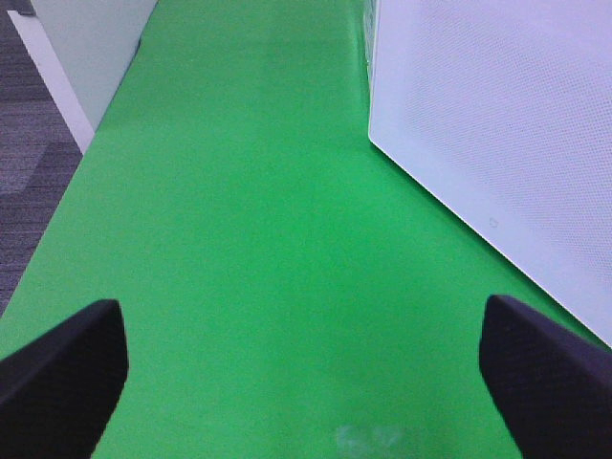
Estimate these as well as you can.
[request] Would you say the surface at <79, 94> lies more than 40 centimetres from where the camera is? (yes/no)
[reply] yes
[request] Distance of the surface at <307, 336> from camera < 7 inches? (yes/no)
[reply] no
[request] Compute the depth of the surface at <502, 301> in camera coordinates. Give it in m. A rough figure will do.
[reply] 0.11 metres
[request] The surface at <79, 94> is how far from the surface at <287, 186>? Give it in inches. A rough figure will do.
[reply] 10 inches
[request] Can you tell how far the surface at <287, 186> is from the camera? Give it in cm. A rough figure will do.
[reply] 49 centimetres
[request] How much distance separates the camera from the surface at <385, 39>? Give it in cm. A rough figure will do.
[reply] 42 centimetres
